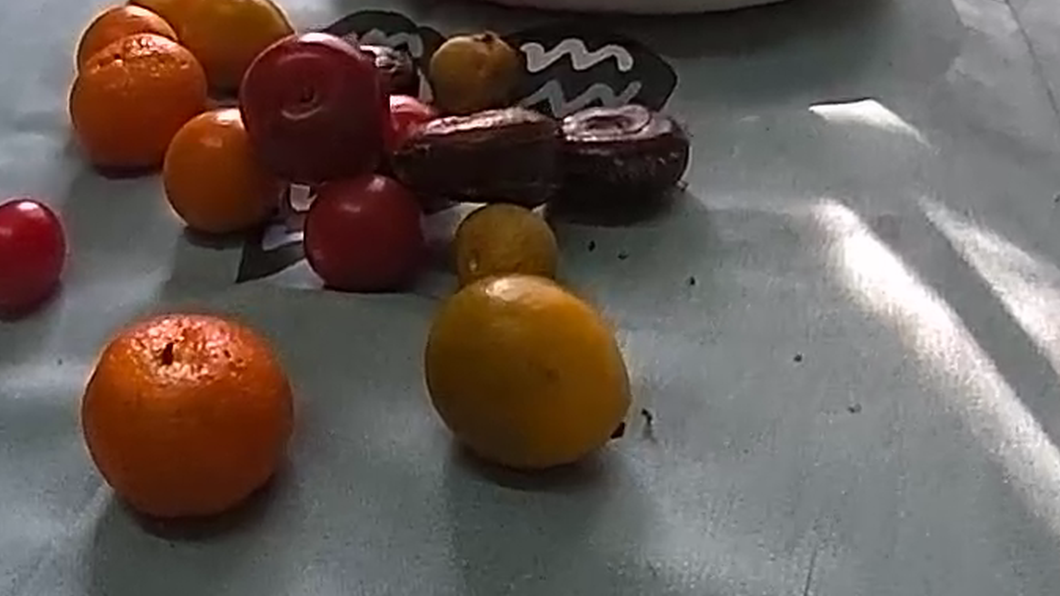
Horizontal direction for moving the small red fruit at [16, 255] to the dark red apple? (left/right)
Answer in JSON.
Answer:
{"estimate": "right"}
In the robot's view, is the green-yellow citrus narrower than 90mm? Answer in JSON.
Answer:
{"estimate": true}
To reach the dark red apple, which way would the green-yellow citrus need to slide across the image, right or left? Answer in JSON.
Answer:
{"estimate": "left"}
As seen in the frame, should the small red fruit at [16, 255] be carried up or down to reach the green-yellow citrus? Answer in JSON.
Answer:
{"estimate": "down"}
